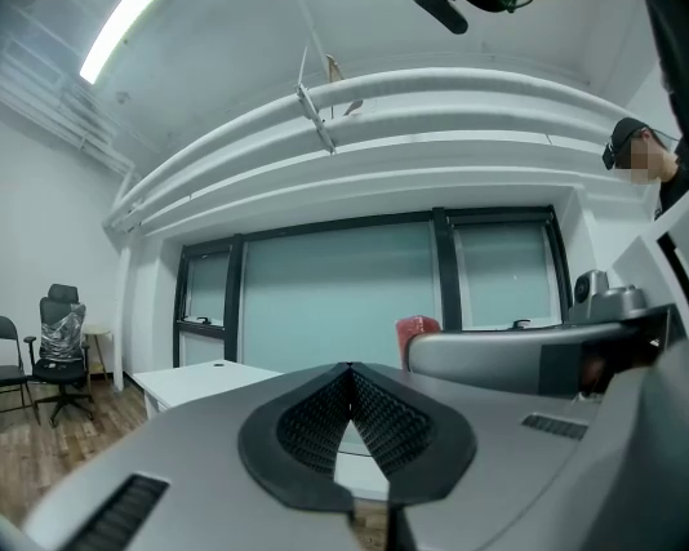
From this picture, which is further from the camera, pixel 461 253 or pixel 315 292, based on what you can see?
pixel 315 292

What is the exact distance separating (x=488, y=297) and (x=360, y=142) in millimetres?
1253

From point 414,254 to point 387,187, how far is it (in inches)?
19.37

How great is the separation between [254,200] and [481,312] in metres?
1.771

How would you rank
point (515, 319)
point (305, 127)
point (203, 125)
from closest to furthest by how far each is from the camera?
point (305, 127), point (515, 319), point (203, 125)

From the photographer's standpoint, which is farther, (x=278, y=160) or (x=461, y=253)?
(x=461, y=253)

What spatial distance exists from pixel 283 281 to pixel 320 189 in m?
0.780

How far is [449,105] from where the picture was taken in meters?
0.688

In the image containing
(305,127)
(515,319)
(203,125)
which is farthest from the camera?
(203,125)

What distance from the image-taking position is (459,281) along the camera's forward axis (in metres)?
1.149

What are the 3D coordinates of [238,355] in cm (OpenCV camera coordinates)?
(-92.9, 70.0, 152.9)

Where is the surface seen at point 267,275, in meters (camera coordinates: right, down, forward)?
(-0.648, 0.001, 1.592)

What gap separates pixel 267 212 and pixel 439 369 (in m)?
1.431

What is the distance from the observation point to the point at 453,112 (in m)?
0.693

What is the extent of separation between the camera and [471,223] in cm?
114.3

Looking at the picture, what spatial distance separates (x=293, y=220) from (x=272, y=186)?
0.957 ft

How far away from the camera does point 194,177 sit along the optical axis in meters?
1.120

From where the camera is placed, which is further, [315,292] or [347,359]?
[315,292]

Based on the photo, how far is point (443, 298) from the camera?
1122 millimetres

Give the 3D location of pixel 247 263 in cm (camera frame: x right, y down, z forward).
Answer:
(-88.8, -10.4, 168.0)

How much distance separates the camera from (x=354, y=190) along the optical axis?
1.109 m

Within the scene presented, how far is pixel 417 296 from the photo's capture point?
123.5 centimetres

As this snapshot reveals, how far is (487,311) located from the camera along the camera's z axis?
1.088 m
